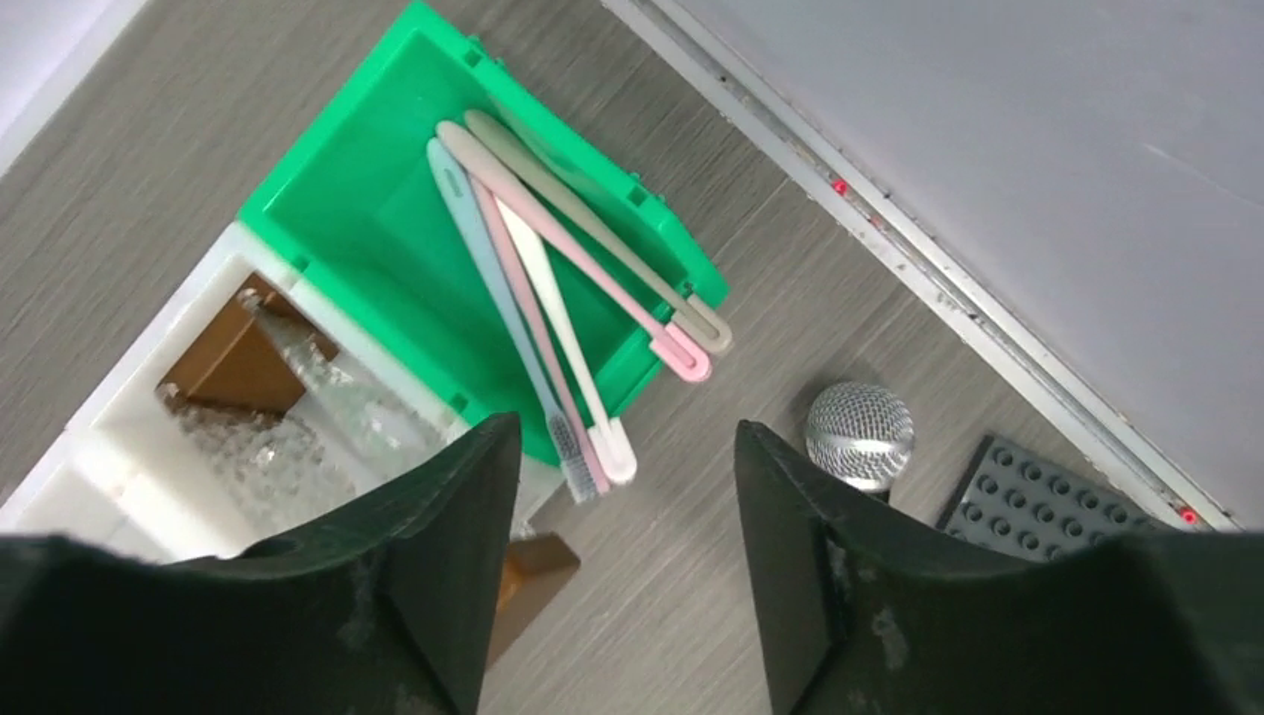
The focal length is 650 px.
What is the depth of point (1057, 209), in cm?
25.0
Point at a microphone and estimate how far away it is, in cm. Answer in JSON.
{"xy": [860, 432], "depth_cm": 29.2}
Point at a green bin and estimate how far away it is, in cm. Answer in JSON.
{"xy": [365, 209], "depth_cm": 33.0}
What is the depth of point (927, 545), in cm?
7.6
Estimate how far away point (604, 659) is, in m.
0.352
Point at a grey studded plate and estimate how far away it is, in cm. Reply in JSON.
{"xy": [1044, 499], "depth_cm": 32.7}
